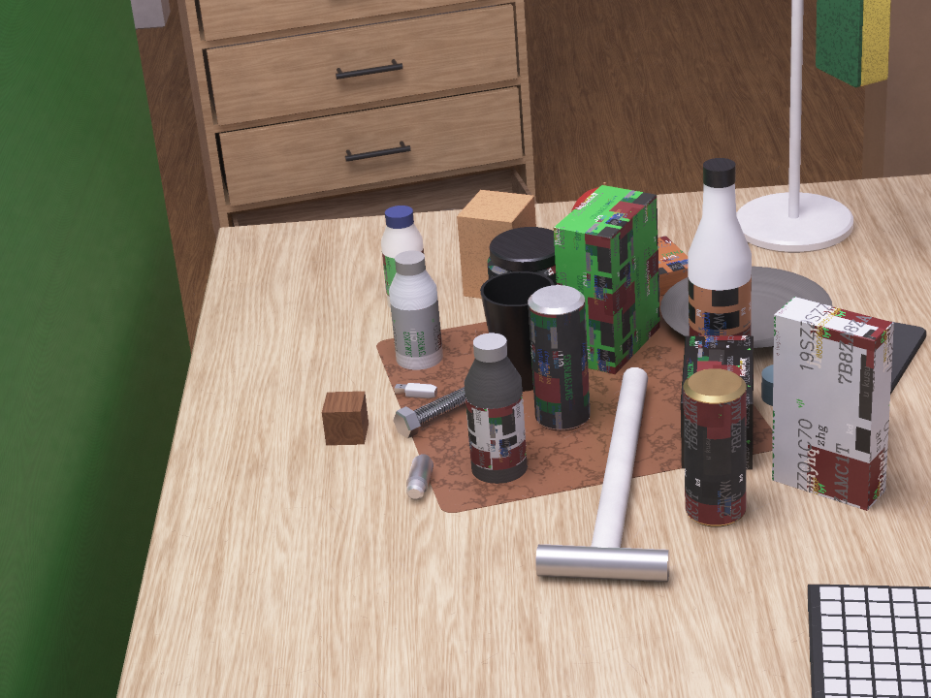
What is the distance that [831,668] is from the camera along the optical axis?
1396mm

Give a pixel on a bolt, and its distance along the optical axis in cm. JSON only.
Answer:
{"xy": [427, 412], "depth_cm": 176.0}

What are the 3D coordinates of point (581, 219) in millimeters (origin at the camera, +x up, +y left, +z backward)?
(127, -113, -1789)

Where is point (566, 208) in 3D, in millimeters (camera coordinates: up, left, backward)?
(166, -120, -2167)

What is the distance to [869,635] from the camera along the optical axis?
56.33 inches

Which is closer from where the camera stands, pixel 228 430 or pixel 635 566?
pixel 635 566

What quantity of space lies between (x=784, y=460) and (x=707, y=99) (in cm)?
249.9

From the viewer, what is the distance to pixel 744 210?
2096mm

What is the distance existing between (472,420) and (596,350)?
0.221 meters

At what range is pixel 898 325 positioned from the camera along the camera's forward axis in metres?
1.856

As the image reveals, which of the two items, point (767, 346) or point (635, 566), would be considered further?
point (767, 346)

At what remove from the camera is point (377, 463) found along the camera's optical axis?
5.643 ft

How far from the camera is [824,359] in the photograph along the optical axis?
1.551 meters

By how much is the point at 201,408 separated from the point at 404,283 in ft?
0.786

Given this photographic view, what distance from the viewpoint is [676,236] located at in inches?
82.07

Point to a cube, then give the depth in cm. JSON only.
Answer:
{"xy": [345, 418], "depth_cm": 173.7}

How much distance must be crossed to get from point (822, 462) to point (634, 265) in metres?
0.315

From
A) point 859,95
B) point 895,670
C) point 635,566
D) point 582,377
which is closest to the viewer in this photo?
point 895,670

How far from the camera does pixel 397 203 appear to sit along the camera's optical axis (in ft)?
11.319
